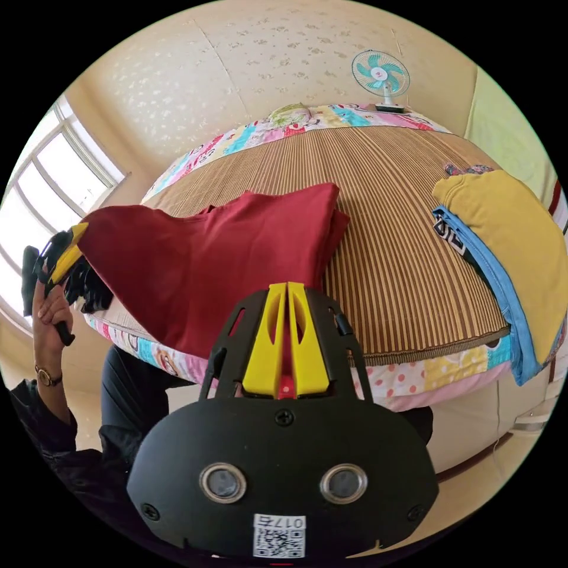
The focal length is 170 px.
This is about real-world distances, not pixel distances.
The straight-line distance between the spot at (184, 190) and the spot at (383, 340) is 80.1 centimetres.
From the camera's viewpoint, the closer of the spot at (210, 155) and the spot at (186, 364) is the spot at (186, 364).
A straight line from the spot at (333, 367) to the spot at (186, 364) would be 23.0 centimetres long.
